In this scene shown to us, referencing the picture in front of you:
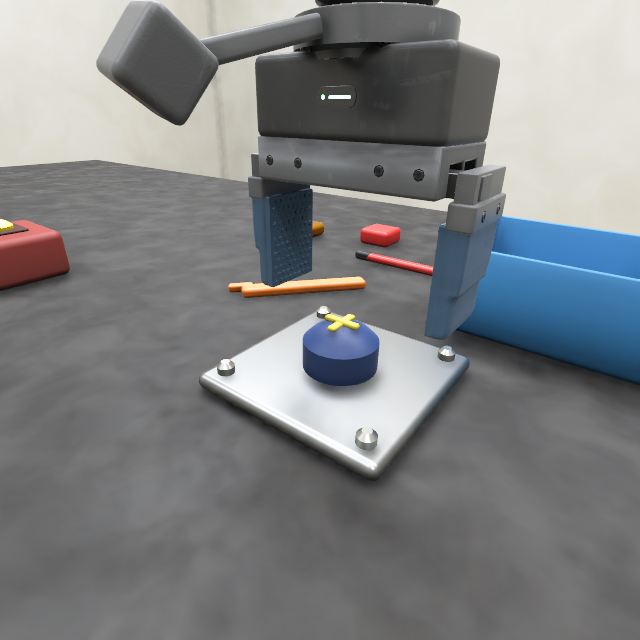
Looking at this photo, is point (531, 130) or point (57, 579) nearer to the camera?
point (57, 579)

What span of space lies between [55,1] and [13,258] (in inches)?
128.57

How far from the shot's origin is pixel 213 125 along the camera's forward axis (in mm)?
3840

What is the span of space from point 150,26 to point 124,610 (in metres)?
0.197

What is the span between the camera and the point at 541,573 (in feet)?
0.574

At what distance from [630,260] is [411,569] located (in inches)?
14.11

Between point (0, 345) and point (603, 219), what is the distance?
2820 millimetres

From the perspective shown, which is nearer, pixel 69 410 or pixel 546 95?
pixel 69 410

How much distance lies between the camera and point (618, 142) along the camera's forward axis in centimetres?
222.2

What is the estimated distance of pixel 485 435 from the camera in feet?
0.817

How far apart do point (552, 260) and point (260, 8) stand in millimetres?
3698

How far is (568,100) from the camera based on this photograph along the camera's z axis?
2.287 meters

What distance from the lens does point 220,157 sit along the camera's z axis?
3.999 meters

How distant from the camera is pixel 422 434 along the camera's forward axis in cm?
24.9

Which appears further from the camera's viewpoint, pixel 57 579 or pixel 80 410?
pixel 80 410

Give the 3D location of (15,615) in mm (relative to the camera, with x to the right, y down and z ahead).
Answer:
(-114, 110, 158)

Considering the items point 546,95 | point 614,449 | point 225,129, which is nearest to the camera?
point 614,449

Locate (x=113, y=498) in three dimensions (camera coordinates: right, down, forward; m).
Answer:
(-0.101, 0.087, 0.205)

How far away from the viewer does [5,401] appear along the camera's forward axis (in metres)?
0.271

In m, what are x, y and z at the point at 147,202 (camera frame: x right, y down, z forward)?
(-0.345, -0.235, 0.843)

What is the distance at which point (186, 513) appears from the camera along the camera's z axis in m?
0.198

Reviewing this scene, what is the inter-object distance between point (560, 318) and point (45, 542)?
337 mm

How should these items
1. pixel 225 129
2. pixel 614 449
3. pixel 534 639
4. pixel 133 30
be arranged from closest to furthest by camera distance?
pixel 133 30 < pixel 534 639 < pixel 614 449 < pixel 225 129
